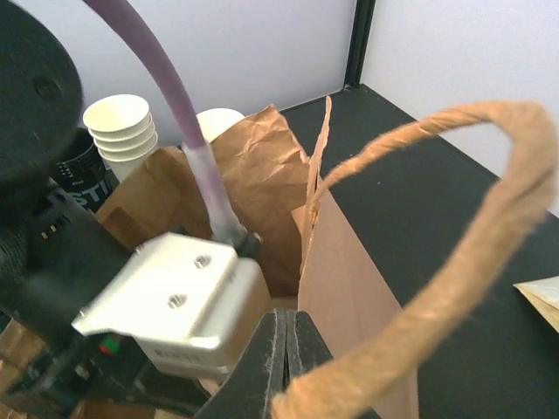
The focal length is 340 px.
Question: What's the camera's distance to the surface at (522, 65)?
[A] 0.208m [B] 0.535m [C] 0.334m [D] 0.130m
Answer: [B] 0.535m

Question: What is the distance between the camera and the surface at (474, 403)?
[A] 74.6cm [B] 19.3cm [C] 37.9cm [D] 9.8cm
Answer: [C] 37.9cm

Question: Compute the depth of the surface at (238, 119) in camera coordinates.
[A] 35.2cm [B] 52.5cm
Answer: [B] 52.5cm

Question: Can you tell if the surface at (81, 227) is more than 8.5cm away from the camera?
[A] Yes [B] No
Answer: [A] Yes

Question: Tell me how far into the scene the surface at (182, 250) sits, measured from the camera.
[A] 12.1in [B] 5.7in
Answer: [B] 5.7in

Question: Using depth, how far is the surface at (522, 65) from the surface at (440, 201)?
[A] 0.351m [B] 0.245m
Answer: [B] 0.245m

